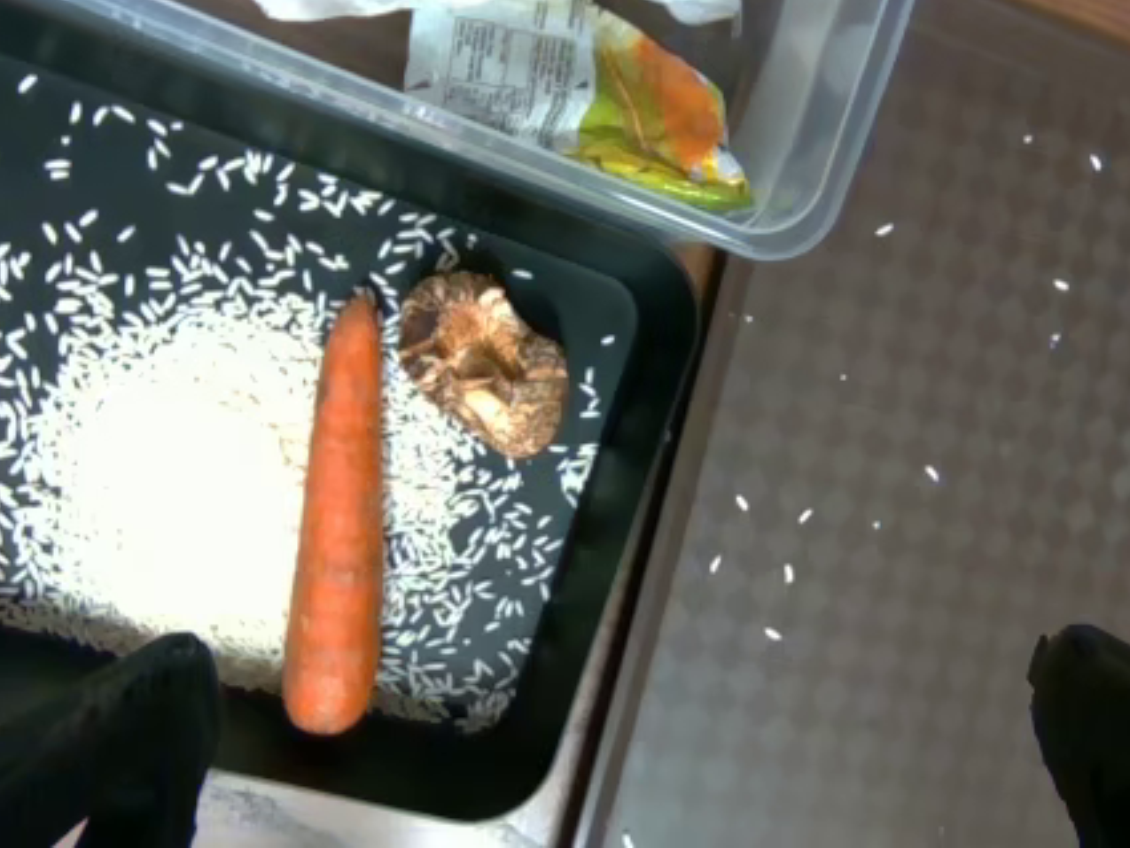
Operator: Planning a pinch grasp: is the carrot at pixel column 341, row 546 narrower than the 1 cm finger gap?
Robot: nope
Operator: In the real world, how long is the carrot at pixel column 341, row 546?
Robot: roughly 134 mm
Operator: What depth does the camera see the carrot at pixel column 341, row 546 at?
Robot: roughly 263 mm
